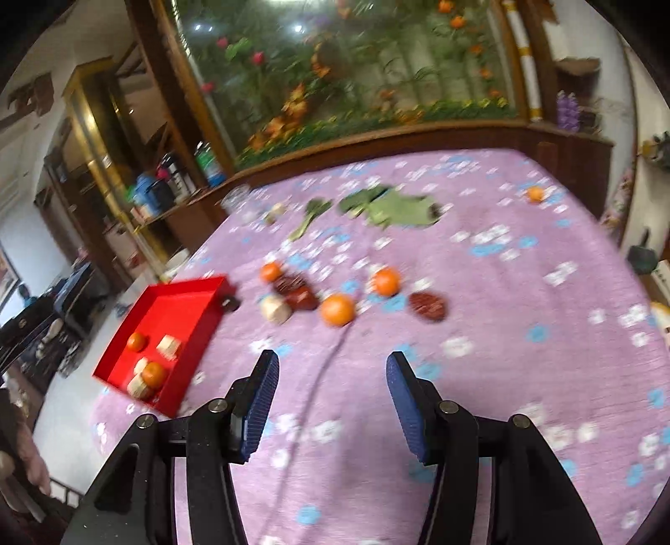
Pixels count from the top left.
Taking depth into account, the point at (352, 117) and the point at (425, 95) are 42.1cm apart.
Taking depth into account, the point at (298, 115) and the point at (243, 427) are 147.9cm apart.
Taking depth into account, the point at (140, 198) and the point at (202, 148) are 65.7cm apart.
